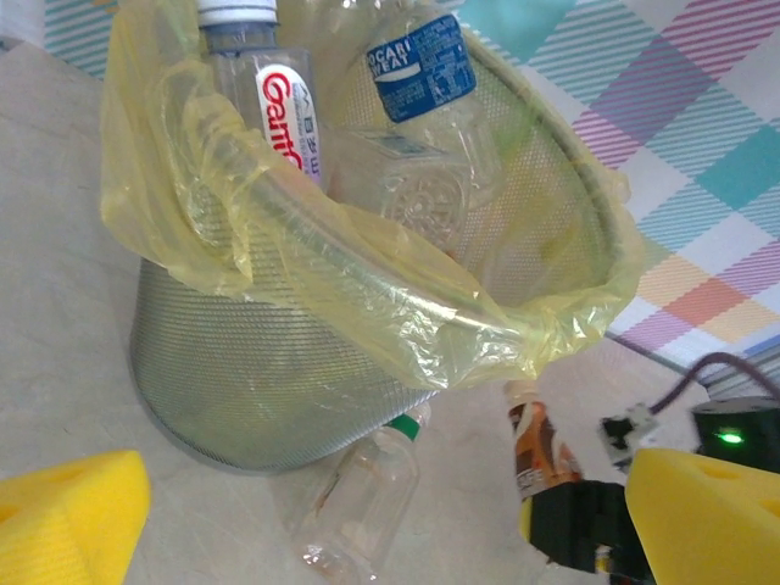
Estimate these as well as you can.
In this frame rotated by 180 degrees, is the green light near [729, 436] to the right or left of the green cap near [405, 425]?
Left

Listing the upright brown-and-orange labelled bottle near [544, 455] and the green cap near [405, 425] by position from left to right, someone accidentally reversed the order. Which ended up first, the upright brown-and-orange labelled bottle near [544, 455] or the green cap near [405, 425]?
The upright brown-and-orange labelled bottle

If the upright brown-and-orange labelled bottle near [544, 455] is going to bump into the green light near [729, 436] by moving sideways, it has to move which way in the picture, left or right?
Right

